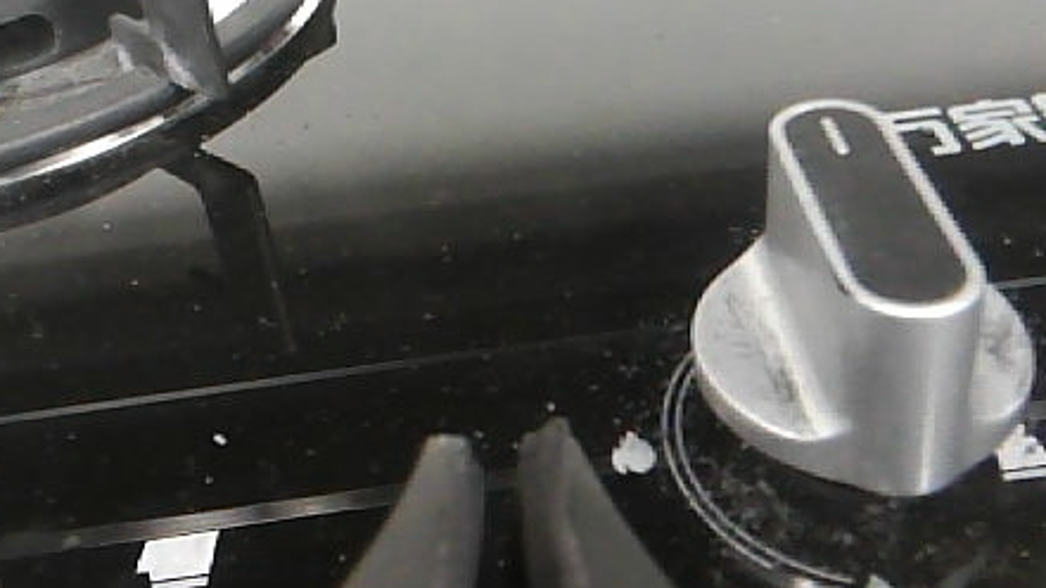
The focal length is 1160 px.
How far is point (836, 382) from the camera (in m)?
0.136
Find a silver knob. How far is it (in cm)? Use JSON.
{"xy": [866, 311], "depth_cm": 12.6}
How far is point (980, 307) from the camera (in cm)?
12.5
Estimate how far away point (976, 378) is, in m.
0.138
